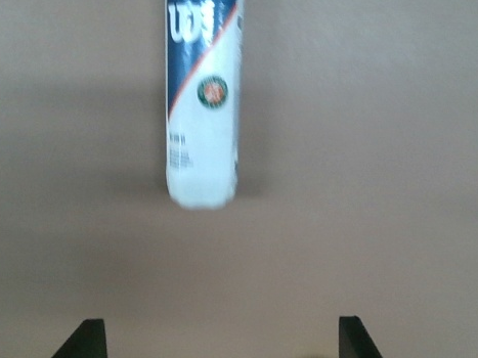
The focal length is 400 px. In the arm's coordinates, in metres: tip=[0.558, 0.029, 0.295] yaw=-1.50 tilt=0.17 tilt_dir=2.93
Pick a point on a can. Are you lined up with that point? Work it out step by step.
Can: pixel (204, 8)
Going straight down, the gripper lands at: (249, 159)
Offset right in the picture ≈ -0.033 m
Offset up in the picture ≈ 0.151 m
Picture right, in the arm's axes = (cos(yaw), sin(yaw)) = (cos(-1.50), sin(-1.50)) = (0.071, -0.997)
Picture up, in the arm's axes = (-sin(yaw), cos(yaw)) = (0.997, 0.071)
Move = offset right × picture right + offset up × picture up = -0.033 × (0.071, -0.997) + 0.151 × (0.997, 0.071) = (0.148, 0.044) m
Target = tip + move = (0.558, 0.029) + (0.148, 0.044) = (0.706, 0.073) m
Length of the move = √(0.148² + 0.044²) = 0.154 m
Lined up (within 0.02 m)? 0.154 ≥ 0.02, so no
